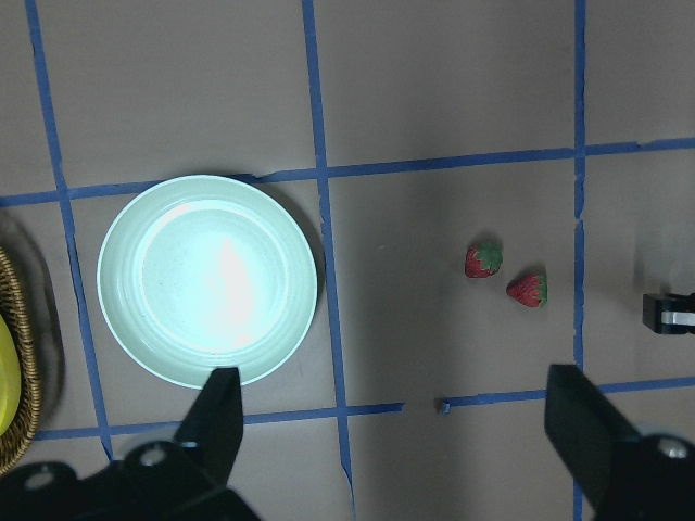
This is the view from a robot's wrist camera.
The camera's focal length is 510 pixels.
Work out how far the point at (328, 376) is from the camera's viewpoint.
Estimated at 50.0 cm.
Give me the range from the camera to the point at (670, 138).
Somewhere near 46.9 cm.
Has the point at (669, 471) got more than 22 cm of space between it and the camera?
No.
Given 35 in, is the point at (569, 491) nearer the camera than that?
Yes.
